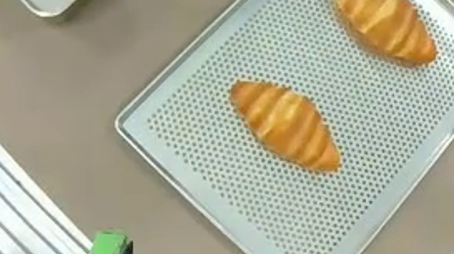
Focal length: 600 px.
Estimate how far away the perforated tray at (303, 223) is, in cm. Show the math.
Real size ≈ 30.7 cm
Edge pixels: (225, 12), (411, 187)
Size in the image = √((411 - 225)² + (187 - 12)²) = 255 px
Depth = focal length × real size / size in the image = 600 × 30.7 / 255 = 72.2 cm
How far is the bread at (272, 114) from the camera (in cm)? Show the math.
Real size ≈ 13.8 cm
Edge pixels: (231, 91), (338, 152)
Size in the image = √((338 - 231)² + (152 - 91)²) = 123 px
Depth = focal length × real size / size in the image = 600 × 13.8 / 123 = 67.3 cm
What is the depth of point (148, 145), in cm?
66.3
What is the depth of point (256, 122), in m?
0.66
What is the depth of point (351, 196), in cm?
69.0
